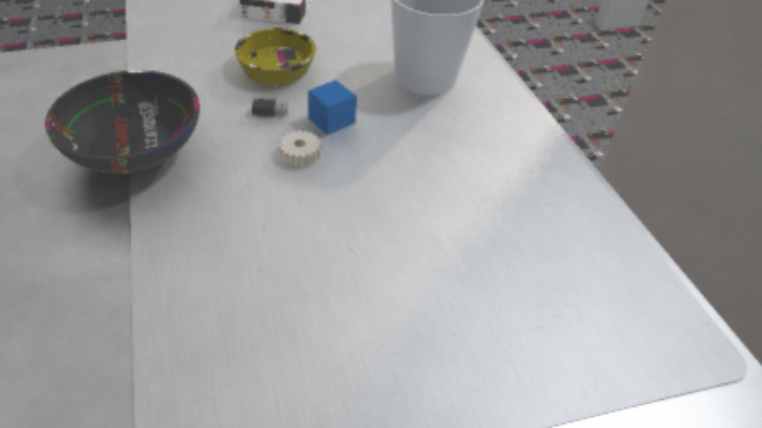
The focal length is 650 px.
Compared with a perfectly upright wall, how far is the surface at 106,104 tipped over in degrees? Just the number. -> 40
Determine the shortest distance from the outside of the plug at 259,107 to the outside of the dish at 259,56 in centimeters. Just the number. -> 3.2
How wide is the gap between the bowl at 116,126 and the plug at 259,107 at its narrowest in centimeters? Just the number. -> 5.4
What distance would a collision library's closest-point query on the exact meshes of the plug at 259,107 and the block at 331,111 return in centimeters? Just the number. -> 1.8
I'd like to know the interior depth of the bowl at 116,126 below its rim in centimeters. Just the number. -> 3.4
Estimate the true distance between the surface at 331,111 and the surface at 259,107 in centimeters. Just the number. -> 7.1
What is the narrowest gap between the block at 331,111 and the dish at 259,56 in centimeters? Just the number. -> 4.9
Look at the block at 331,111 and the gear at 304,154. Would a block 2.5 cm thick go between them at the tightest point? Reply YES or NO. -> NO.
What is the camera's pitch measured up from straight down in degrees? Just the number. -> 45
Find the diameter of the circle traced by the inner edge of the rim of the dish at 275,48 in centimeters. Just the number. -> 7.3
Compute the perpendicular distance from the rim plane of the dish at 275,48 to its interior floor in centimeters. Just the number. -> 1.6
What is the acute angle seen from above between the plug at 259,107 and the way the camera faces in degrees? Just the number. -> 86
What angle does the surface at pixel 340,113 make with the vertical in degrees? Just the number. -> 1
